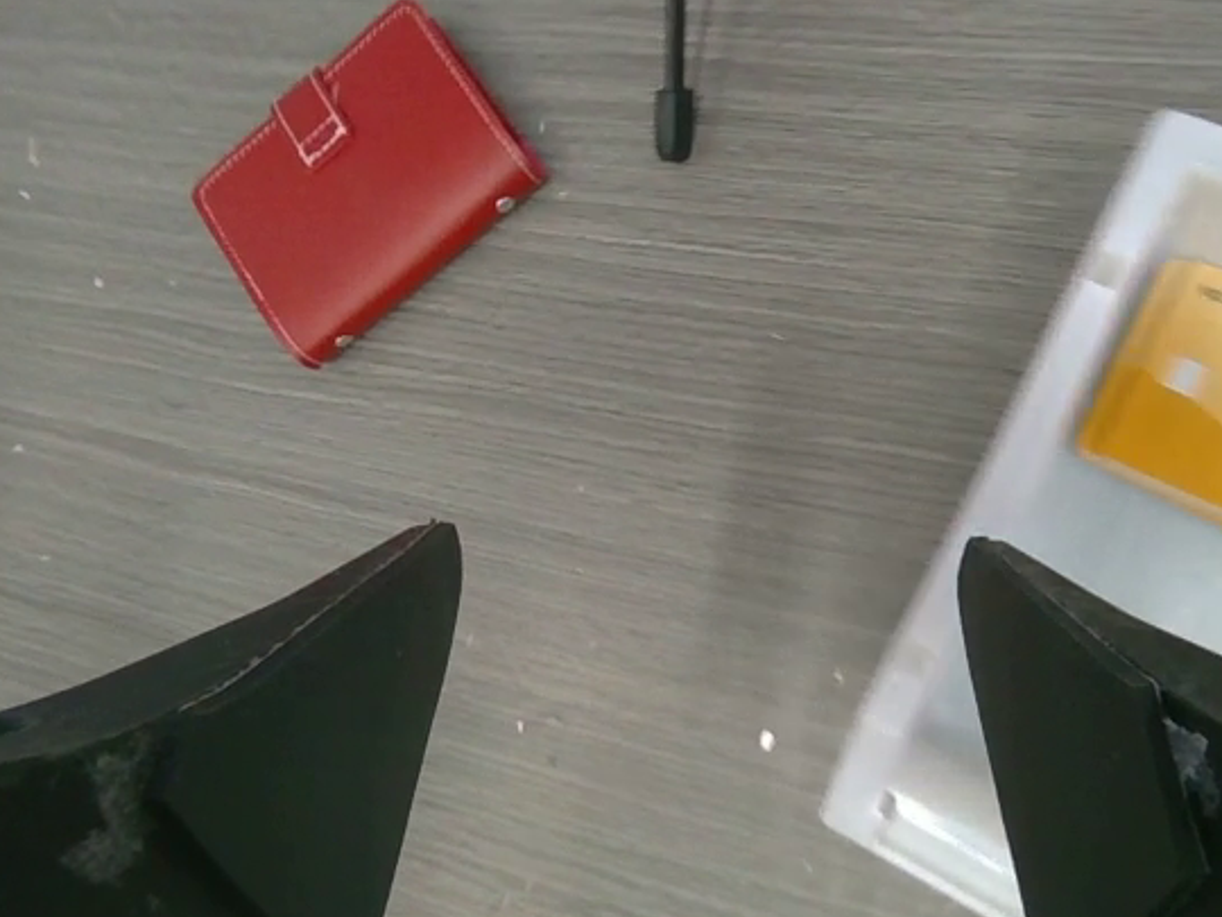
Is the 200 millimeters opening of the gripper too small for the red card holder located at [383, 166]?
Answer: No.
Tell me which way the red card holder located at [383, 166] should move sideways to be centred in the frame.
Answer: Right.
